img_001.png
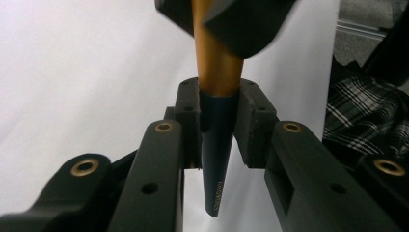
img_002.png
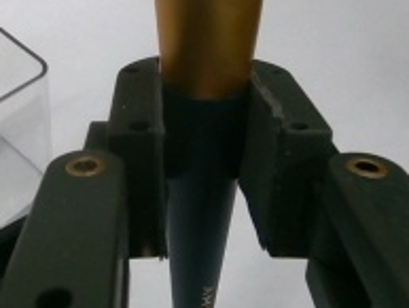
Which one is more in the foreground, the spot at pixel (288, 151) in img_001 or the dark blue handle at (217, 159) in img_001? The spot at pixel (288, 151) in img_001 is closer to the camera.
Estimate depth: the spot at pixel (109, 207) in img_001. Around 2.3 inches.
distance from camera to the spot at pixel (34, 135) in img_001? It's about 7.5 inches away.
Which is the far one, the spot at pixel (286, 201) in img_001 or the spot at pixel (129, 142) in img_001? The spot at pixel (129, 142) in img_001 is more distant.
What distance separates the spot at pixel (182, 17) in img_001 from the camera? The camera is 2.8 inches from the spot at pixel (182, 17) in img_001.
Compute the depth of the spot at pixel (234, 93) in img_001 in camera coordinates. 3.7 inches, roughly.
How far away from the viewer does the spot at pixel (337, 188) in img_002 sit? Looks like 3.0 inches.
